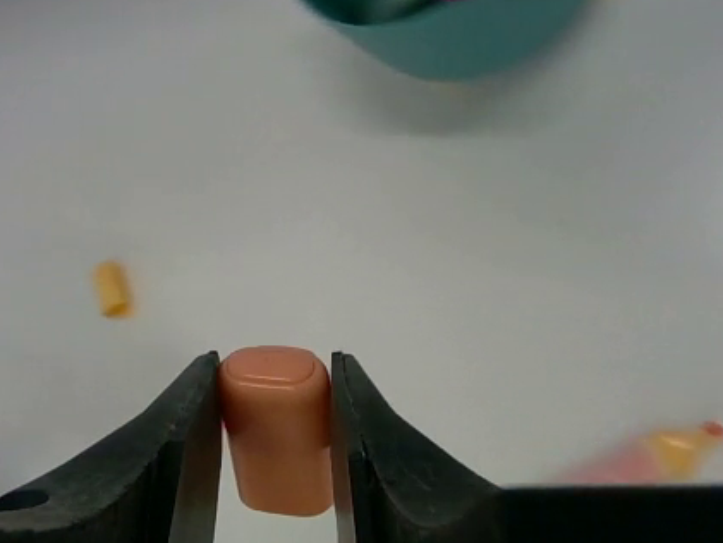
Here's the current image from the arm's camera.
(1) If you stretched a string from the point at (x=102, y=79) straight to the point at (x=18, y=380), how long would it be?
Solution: My estimate is 266 mm.
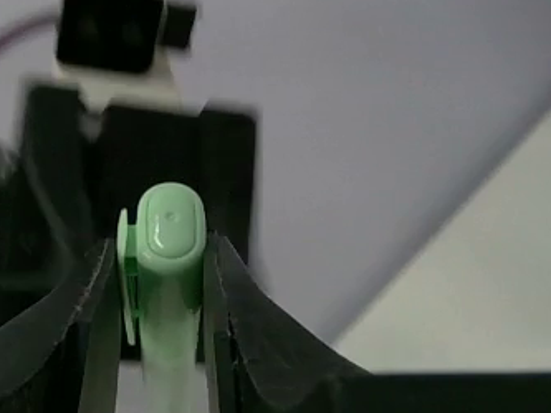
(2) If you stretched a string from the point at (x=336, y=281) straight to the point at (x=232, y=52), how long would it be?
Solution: My estimate is 278 mm.
